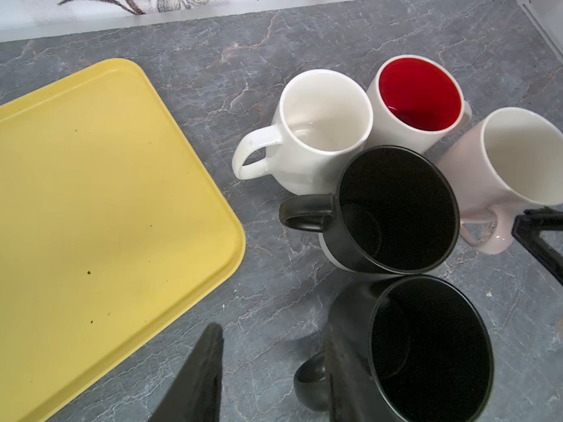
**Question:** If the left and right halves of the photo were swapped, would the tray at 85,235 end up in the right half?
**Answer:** Yes

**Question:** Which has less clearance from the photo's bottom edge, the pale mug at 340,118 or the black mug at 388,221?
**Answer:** The black mug

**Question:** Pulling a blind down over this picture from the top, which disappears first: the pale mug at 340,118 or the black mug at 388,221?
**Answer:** The pale mug

